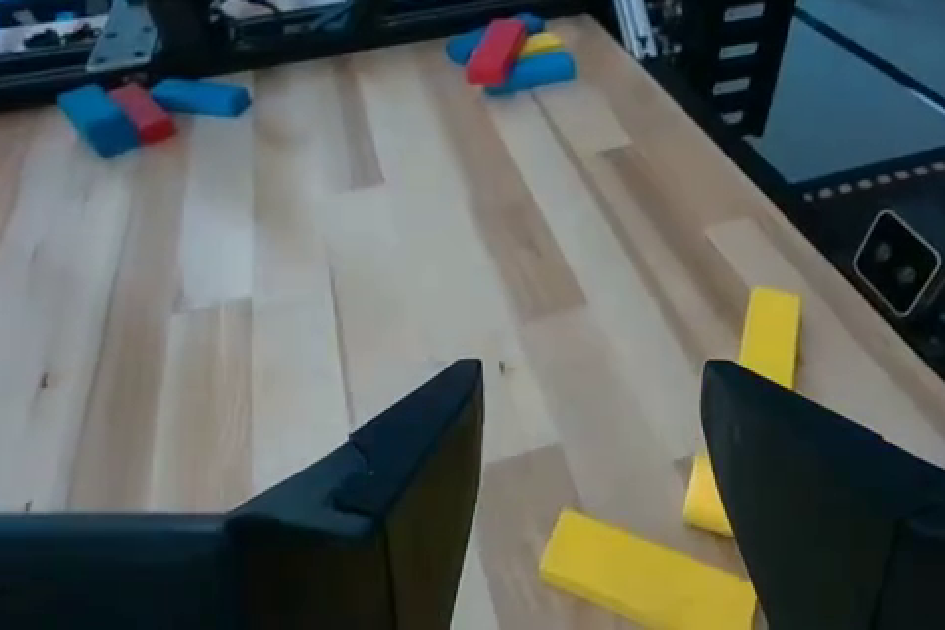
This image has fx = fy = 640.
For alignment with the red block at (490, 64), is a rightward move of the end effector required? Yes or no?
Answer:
No
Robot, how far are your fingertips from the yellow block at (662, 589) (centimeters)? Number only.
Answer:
15.2
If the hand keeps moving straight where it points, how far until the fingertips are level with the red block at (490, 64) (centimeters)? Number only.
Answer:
43.0
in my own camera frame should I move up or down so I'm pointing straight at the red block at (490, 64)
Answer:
up
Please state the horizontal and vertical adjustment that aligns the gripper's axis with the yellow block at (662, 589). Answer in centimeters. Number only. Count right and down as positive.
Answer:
[3.4, 12.5]
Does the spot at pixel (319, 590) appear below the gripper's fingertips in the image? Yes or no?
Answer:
Yes
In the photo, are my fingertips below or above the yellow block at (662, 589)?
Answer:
Above
